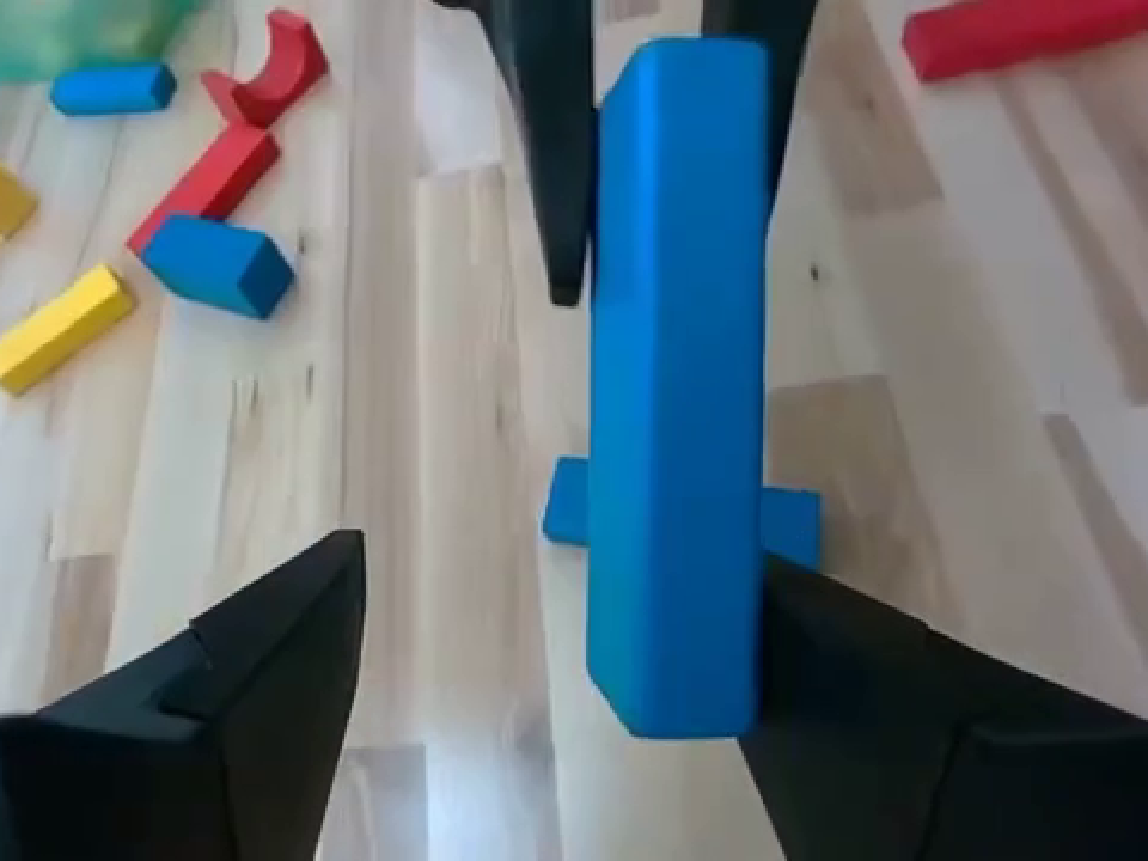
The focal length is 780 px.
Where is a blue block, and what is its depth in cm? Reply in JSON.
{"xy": [221, 264], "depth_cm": 34.8}
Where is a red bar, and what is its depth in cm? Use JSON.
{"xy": [979, 34], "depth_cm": 32.7}
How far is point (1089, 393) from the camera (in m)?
0.263
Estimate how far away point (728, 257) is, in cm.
8.3
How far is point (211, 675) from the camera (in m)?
0.065
